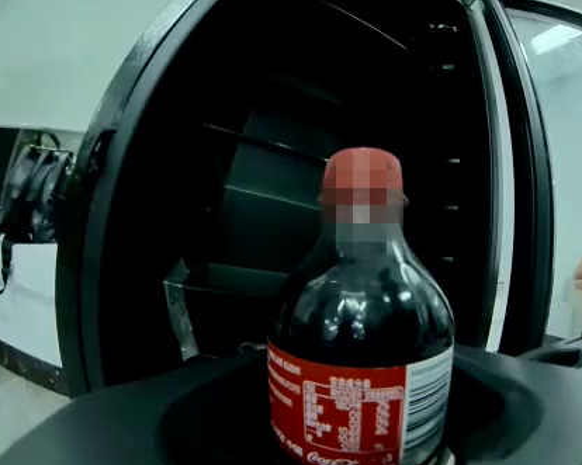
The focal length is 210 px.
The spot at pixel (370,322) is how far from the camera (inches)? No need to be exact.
2

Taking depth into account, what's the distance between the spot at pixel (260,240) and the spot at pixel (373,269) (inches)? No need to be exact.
14

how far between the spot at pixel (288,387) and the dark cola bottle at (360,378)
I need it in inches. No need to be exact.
1

